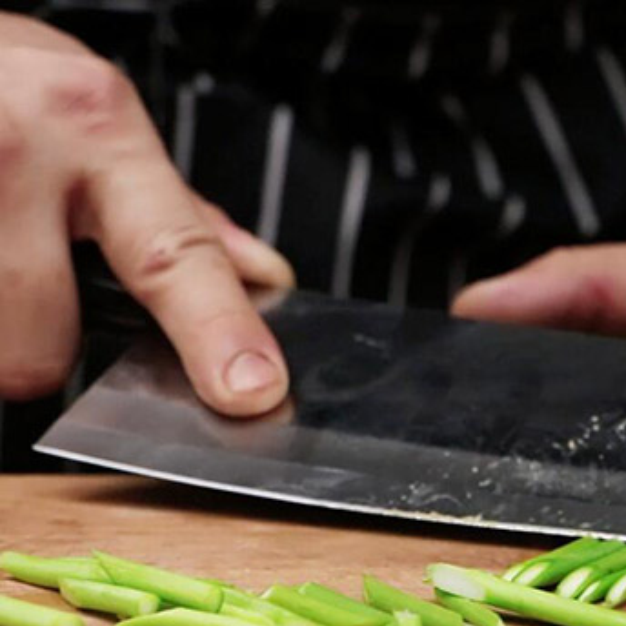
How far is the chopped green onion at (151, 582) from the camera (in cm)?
76.2
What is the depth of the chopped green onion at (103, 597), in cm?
75.9
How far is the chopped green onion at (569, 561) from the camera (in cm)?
77.9
